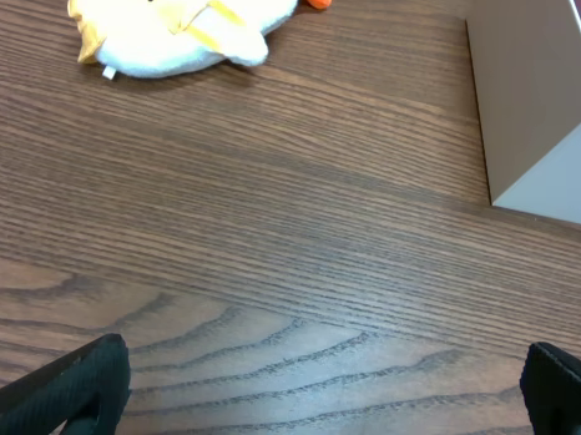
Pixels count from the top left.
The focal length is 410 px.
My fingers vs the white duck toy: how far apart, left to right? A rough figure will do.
Left: 9 centimeters
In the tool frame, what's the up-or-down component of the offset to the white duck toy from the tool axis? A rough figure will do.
Up: 6 centimeters
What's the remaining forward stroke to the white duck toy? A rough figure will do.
Approximately 16 centimeters
